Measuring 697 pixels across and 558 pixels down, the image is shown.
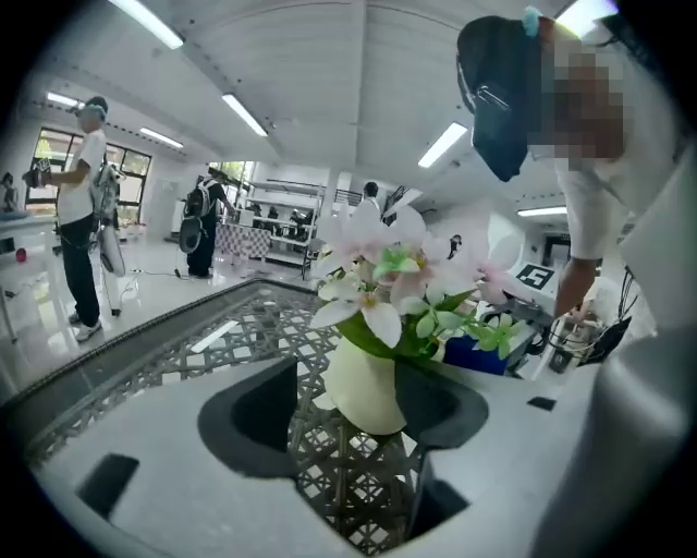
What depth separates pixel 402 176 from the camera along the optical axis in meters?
3.666

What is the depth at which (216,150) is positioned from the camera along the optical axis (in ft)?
10.439

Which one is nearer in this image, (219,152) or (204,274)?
(204,274)

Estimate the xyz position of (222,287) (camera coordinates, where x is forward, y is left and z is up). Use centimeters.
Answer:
(179.3, 159.1, -11.6)

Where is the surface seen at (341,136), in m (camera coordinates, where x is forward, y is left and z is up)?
(2.618, 0.135, 2.743)

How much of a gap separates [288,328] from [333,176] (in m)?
4.518

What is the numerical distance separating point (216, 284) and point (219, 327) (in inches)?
85.30

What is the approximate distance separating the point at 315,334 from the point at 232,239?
103.61 inches

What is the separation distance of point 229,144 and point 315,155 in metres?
2.344

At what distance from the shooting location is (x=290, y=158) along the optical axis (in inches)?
146.16

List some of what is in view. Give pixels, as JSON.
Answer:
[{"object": "person", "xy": [77, 207]}]

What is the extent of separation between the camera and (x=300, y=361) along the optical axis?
21.7 centimetres

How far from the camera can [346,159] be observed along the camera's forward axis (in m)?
3.457

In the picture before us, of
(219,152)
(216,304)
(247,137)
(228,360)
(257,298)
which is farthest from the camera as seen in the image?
(219,152)

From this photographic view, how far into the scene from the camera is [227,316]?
25.6cm

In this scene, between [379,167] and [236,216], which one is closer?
[236,216]

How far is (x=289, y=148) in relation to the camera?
3.271 metres

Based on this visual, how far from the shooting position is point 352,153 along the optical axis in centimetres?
314.2
